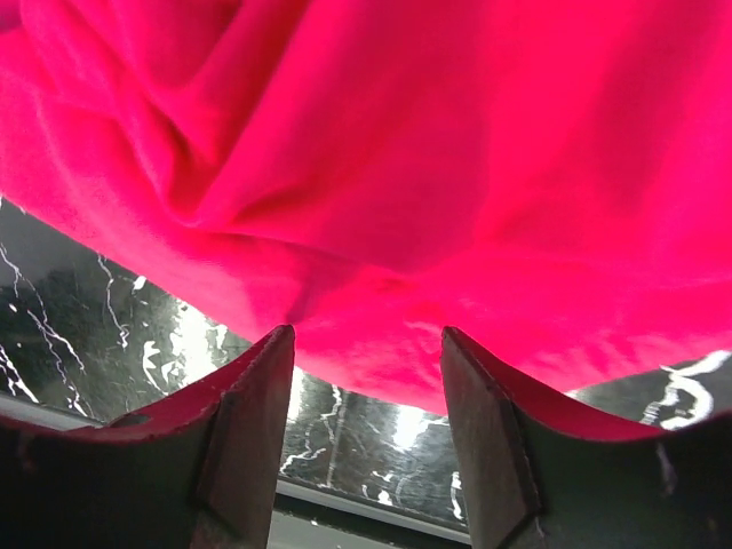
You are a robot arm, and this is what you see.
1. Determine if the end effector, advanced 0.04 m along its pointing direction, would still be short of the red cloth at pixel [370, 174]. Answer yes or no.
no
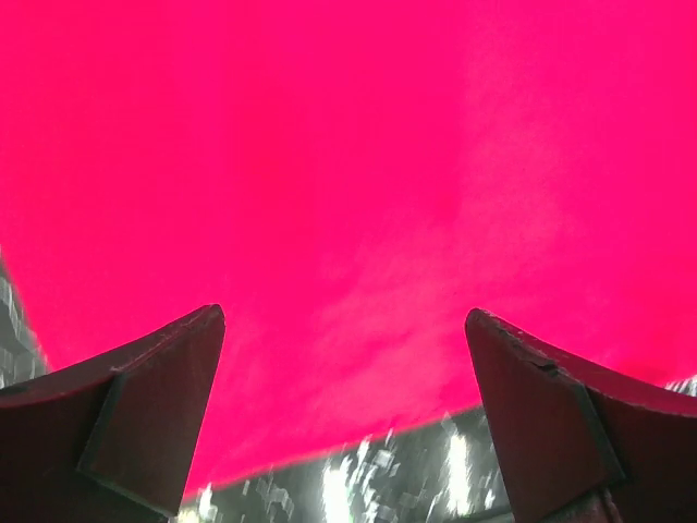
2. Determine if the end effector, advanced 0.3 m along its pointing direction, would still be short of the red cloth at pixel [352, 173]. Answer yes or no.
no
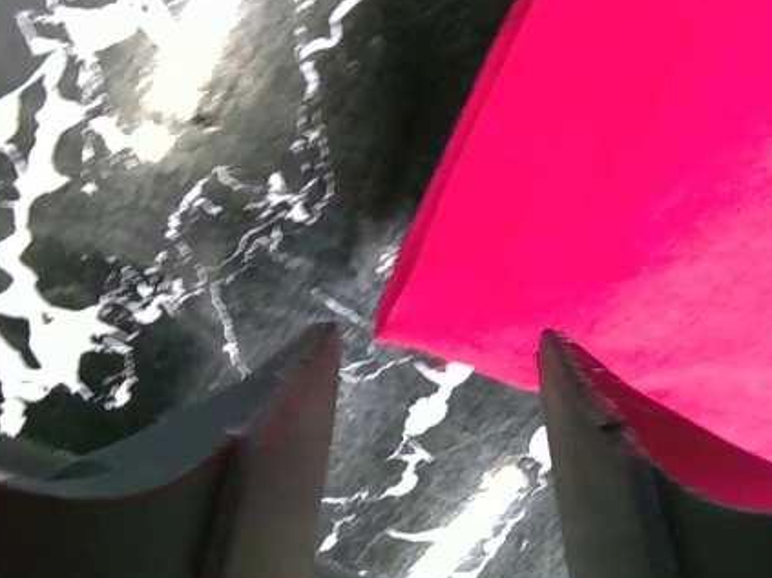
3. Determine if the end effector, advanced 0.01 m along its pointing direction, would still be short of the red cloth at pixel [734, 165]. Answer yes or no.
yes
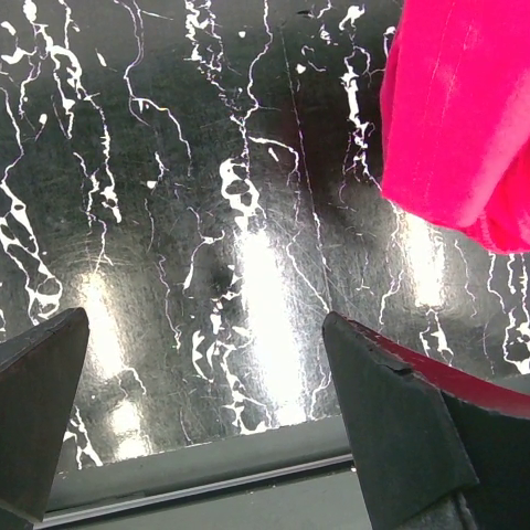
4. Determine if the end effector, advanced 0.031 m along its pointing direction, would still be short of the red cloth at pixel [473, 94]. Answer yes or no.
yes
